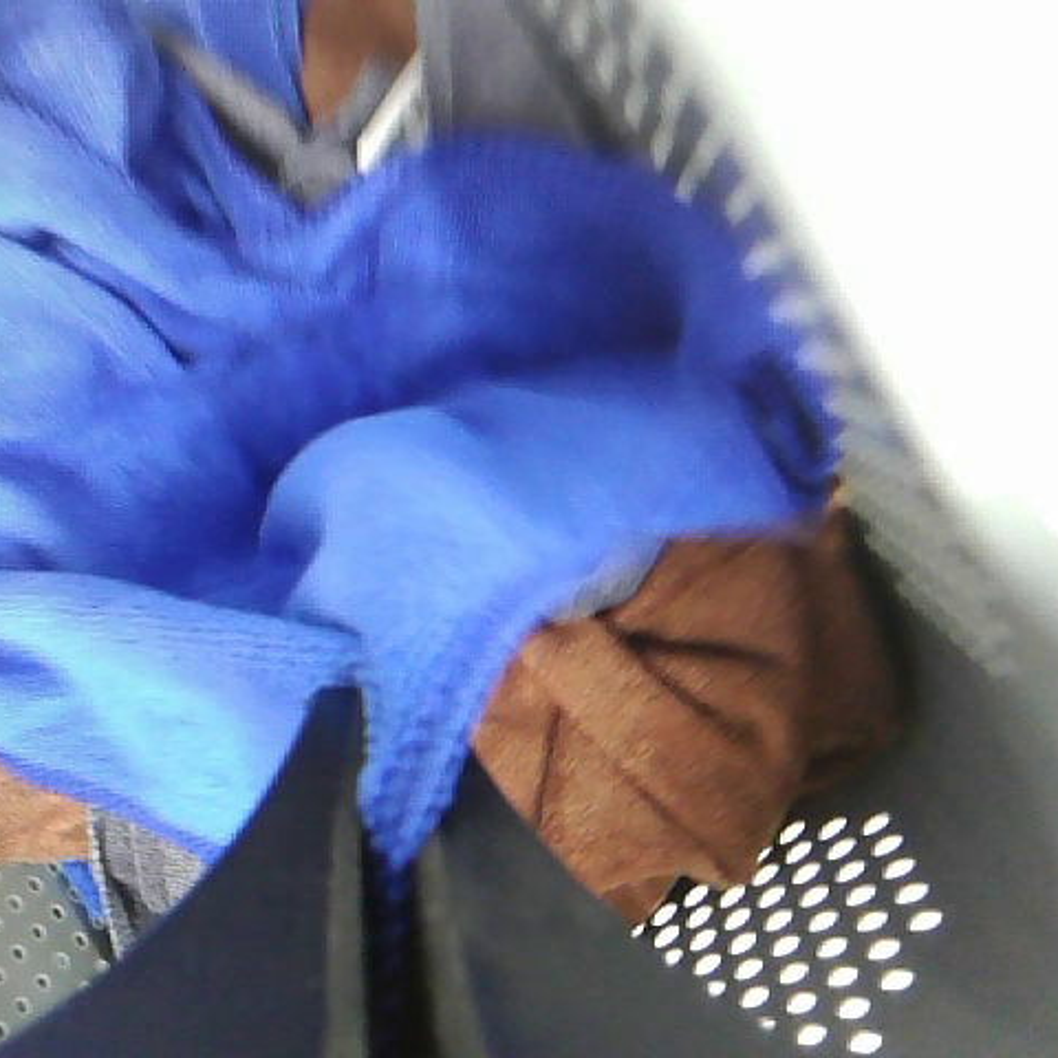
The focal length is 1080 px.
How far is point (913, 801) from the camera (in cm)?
25.2
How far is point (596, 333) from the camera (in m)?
0.236
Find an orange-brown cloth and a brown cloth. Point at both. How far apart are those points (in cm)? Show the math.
Orange-brown cloth: pixel (14, 821), depth ~ 29.6 cm
Brown cloth: pixel (655, 728), depth ~ 27.6 cm
Difference across the image ~ 17.1 cm
Depth difference = 29.6 - 27.6 = 2.0 cm
Straight-line distance = sqrt(difference across the image**2 + depth difference**2) = sqrt(17.1**2 + 2.0**2) = 17.2 cm
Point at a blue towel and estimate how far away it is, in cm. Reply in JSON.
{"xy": [117, 450], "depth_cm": 25.1}
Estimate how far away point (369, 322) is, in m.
0.252
